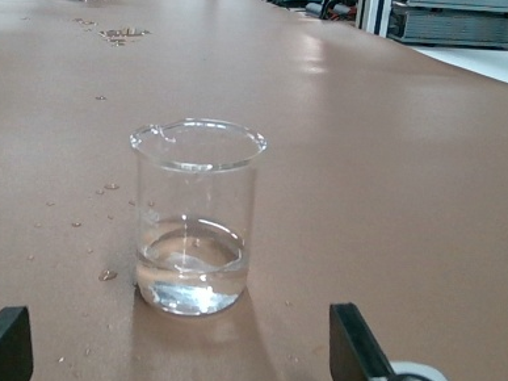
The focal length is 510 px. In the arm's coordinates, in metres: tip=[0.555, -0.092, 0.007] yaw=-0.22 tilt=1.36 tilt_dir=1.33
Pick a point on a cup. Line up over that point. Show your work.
Cup: at (200, 245)
Spot straight below the gripper: (179, 358)
Offset right in the image ≈ 0.005 m
Offset up in the image ≈ 0.026 m
Image right, in the arm's axes = (cos(yaw), sin(yaw)) = (cos(-0.22), sin(-0.22)) = (0.976, -0.218)
Image up, in the arm's axes = (-sin(yaw), cos(yaw)) = (0.218, 0.976)
Move = offset right × image right + offset up × image up = 0.005 × (0.976, -0.218) + 0.026 × (0.218, 0.976) = (0.011, 0.024) m
Target = tip + move = (0.555, -0.092) + (0.011, 0.024) = (0.566, -0.068) m
Distance to move = √(0.011² + 0.024²) = 0.026 m
Lined up before the move (within 0.02 m)? 0.026 ≥ 0.02, so no
